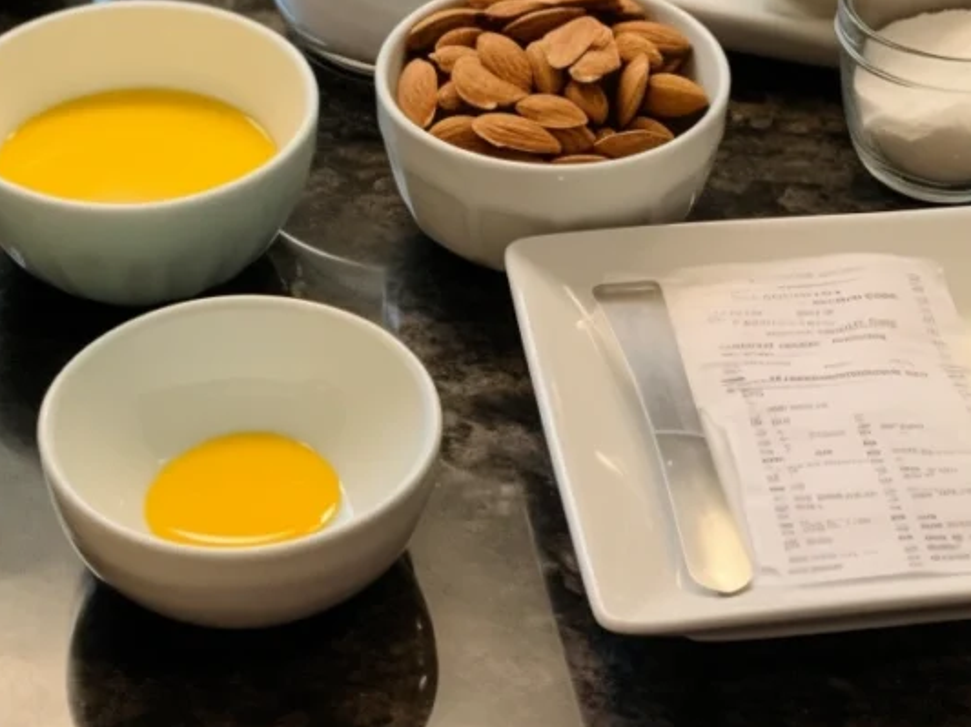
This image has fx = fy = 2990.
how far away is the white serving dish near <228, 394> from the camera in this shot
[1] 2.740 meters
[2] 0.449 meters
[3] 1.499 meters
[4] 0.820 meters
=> 4
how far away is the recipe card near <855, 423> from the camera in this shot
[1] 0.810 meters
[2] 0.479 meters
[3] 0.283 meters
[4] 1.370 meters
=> 1
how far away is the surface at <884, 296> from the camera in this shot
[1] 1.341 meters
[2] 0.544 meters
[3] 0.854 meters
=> 3
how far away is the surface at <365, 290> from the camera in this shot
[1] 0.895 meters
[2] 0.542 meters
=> 1
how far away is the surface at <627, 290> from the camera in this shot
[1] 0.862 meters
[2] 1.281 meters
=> 1
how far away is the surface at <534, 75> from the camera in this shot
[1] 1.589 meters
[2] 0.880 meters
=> 2
